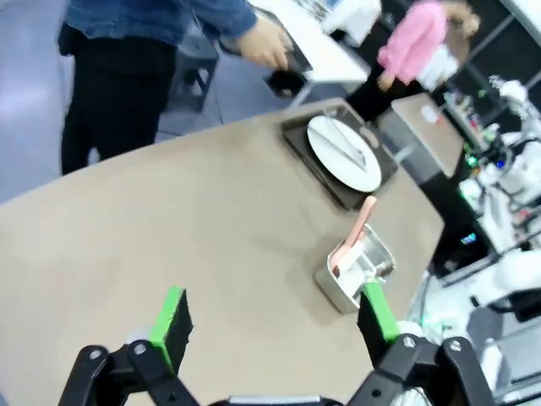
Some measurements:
Q: Along the viewing direction, how far away is the point at <362, 123>? (in centimetres)
A: 99.8
Q: In terms of distance from the camera, does the point at <239, 75> exceed the point at <40, 353>?
A: yes
Q: Find the depth of the point at <283, 267>. (in centimetres)
A: 53.8
Q: If you stretched a string from the point at <239, 75> straight to the point at <362, 123>, how long would it be? (in centimetres)
A: 177.0
